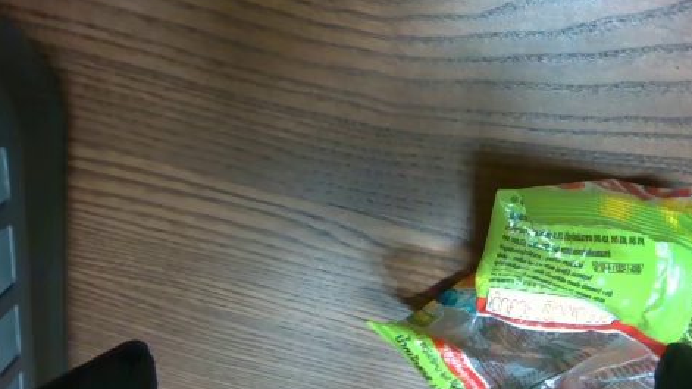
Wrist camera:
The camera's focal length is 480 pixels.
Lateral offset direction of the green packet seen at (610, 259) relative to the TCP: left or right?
Easy: right.

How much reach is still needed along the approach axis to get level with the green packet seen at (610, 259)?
Approx. 6.3 cm.

